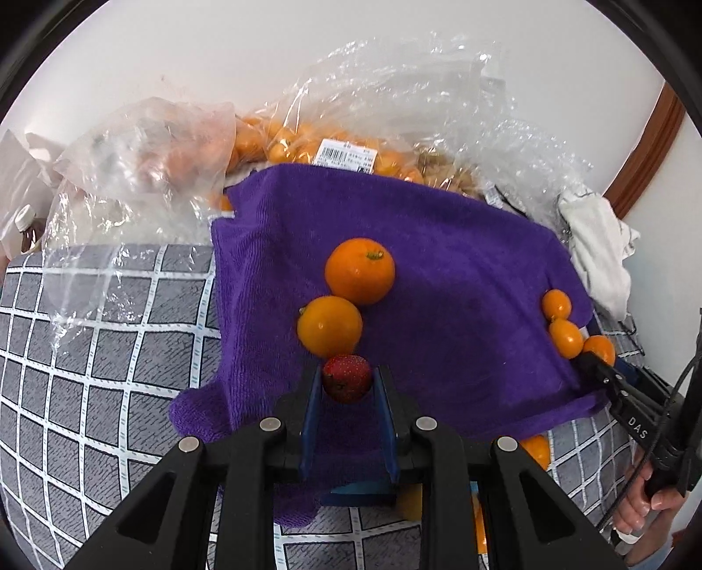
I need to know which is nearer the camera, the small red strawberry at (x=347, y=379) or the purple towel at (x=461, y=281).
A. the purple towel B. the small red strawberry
B
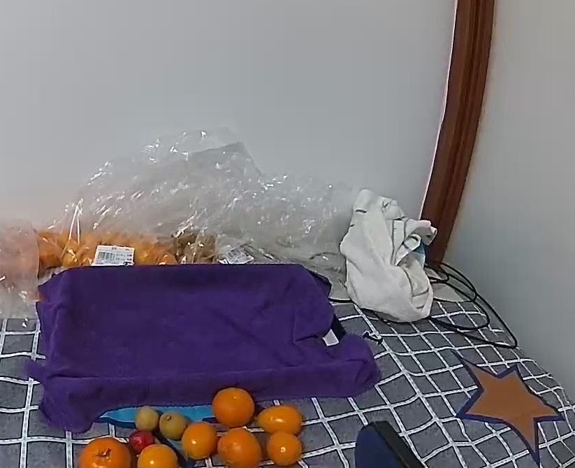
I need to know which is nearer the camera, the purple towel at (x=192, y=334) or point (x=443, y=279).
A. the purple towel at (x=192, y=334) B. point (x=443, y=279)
A
